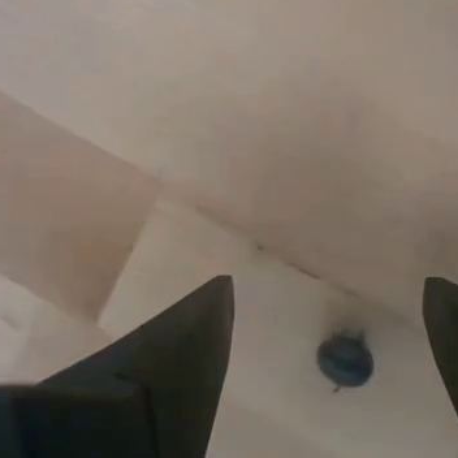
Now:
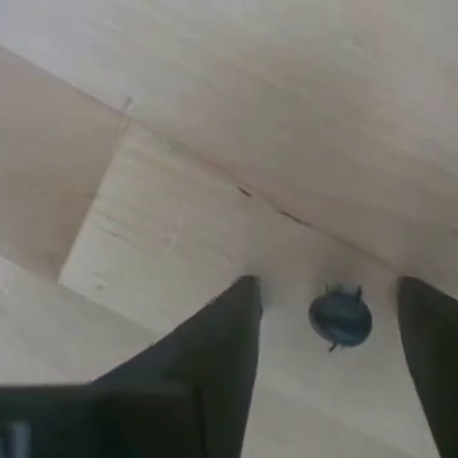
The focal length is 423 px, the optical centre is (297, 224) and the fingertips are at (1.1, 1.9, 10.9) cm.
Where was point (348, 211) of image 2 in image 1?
[352, 266]
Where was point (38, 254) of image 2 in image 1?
[80, 300]
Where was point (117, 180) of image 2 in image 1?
[150, 236]
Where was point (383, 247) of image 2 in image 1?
[386, 297]
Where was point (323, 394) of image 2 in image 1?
[328, 431]
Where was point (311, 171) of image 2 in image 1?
[318, 232]
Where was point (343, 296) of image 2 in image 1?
[346, 341]
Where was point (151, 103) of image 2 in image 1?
[181, 173]
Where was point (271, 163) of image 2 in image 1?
[283, 224]
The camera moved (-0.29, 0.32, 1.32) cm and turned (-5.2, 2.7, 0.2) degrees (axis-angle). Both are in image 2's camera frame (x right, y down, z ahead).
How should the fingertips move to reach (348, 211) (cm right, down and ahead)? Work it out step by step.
Same point in image 1: (352, 266)
Lens distortion: small
Without the rotation = (352, 266) rotated by (5.2, -2.7, -0.2) degrees = (332, 227)
Disparity in x = 332 − 348 = -16 px
Pixels from centre = 332 − 297 = 35 px
Depth = (focal length × move right − pixels from centre × move ahead) ÷ disparity = (423 × (-0.29) − 35 × 1.32) ÷ (-16) = (-122.67 − 46.2) ÷ (-16) = -168.87 ÷ (-16) = 10.6 cm
Right of the camera = (x − centre x) × depth ÷ focal length = (348 − 297) × 10.6 ÷ 423 = 1.3 cm
Down from the camera = (y − centre y) × depth ÷ focal length = (211 − 224) × 10.6 ÷ 423 = -0.3 cm
From the fingertips = (right, down, depth) − fingertips = (1.3, -0.3, 10.6) − (1.1, 1.9, 10.9) = (0.2, -2.2, -0.3) cm
If I closed now, would that point be between the fingertips? no
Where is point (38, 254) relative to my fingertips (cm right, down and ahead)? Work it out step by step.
Same point in image 1: (80, 300)
Lens distortion: small, but there's too little parallax to triangulate reliably
Depth by eye ≈ 10.0 cm
Right of the camera = (x − centre x) × depth ÷ focal length = (38 − 297) × 10.0 ÷ 423 = -6.1 cm
Down from the camera = (y − centre y) × depth ÷ focal length = (254 − 224) × 10.0 ÷ 423 = 0.7 cm
From the fingertips = (right, down, depth) − fingertips = (-6.1, 0.7, 10.0) − (1.1, 1.9, 10.9) = (-7.2, -1.2, -0.9) cm
If I closed now, would that point be between the fingertips? no
